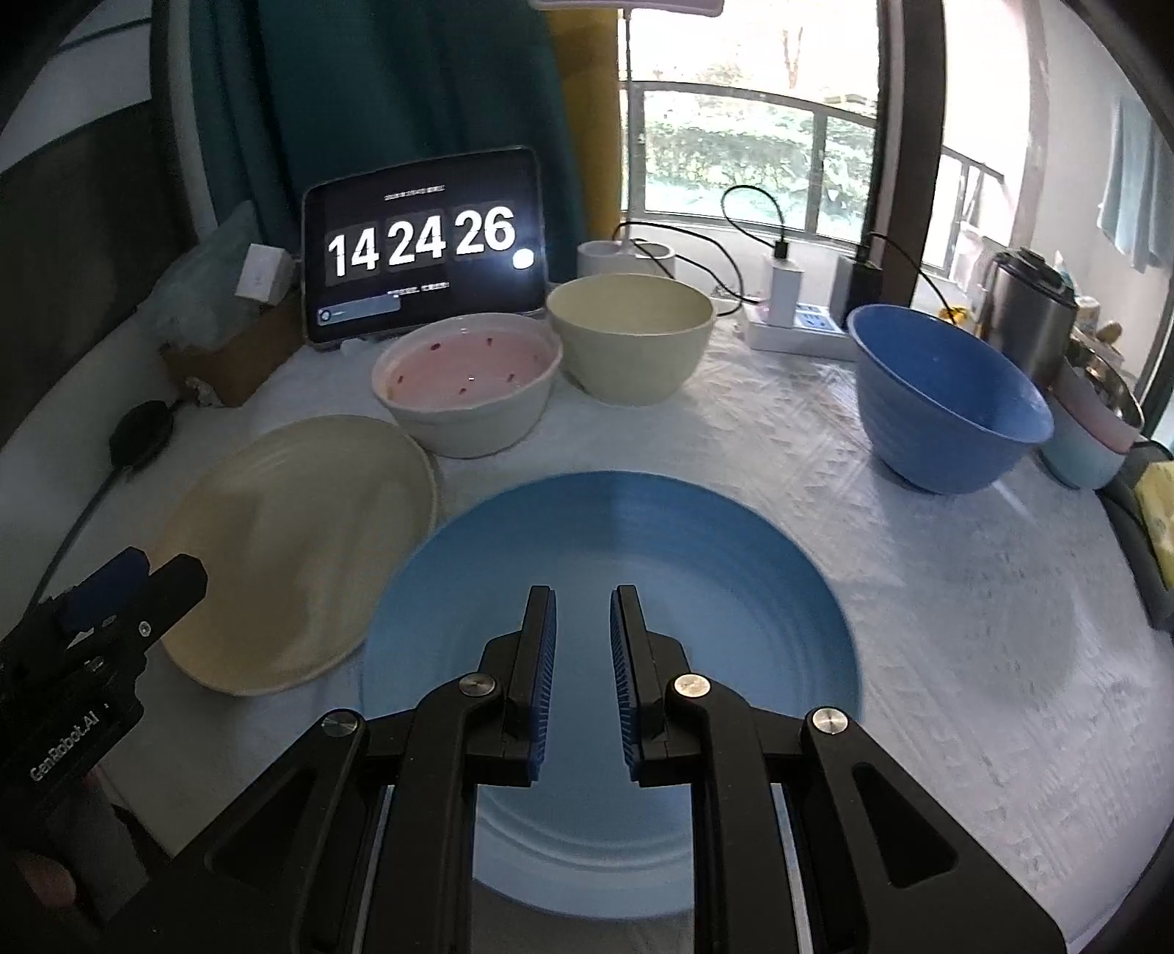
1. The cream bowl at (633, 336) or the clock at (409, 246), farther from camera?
The clock.
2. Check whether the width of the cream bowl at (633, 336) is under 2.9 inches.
No.
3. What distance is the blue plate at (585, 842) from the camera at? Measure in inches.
5.0 inches.
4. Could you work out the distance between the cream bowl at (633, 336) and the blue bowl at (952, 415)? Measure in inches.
7.4 inches.
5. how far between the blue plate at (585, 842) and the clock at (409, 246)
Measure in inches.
18.3 inches.
